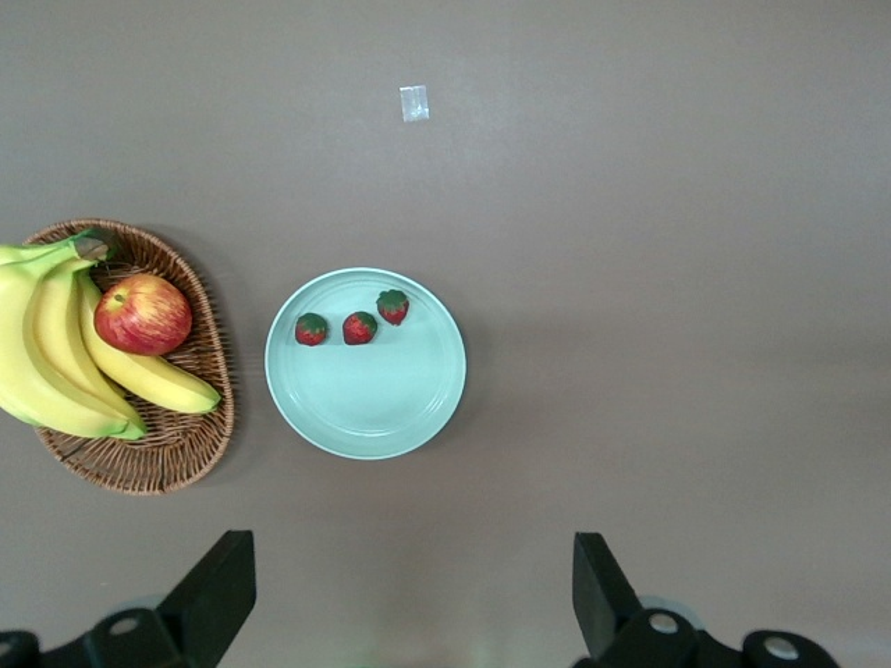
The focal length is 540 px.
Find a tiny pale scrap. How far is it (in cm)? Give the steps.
Position in the image: (414, 103)
Opposite edges: (412, 87), (416, 121)
Size in pixels = √((416 − 412)² + (121 − 87)²) = 34 px
Real size ≈ 3.1 cm
Distance from the camera = focal length × real size / size in pixels = 540 × 3.1 / 34 = 49.2 cm
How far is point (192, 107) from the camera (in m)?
0.499
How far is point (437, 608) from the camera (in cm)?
63.2
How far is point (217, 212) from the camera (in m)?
0.522
